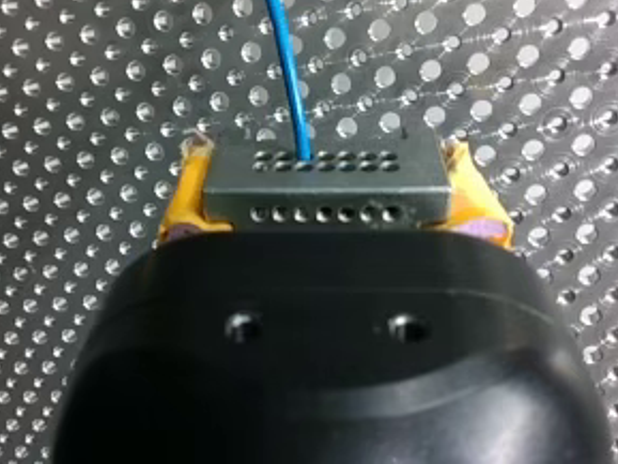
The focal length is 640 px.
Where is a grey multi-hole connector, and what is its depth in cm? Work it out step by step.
Position in the image: (373, 184)
Endpoints: (203, 192), (446, 176)
Apparent size = √((446 - 203)² + (192 - 176)²) = 244 px
Physical size ≈ 4.3 cm
Distance from the camera = focal length × physical size / apparent size = 640 × 4.3 / 244 = 11.3 cm
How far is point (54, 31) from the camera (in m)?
0.318
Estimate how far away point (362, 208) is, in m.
0.113
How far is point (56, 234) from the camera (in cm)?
35.5
